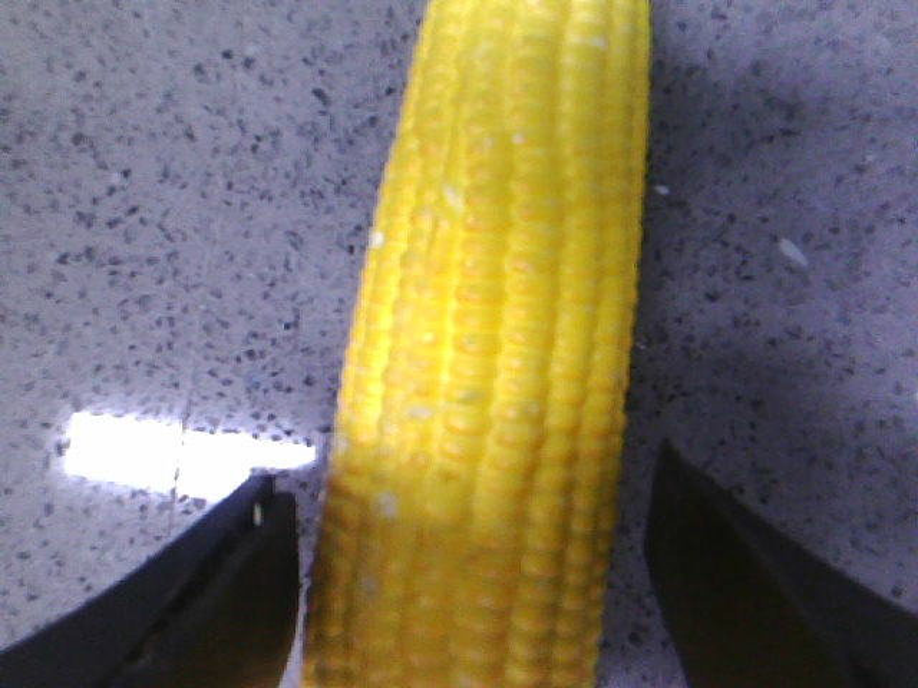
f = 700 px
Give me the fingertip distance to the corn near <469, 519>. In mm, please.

10 millimetres

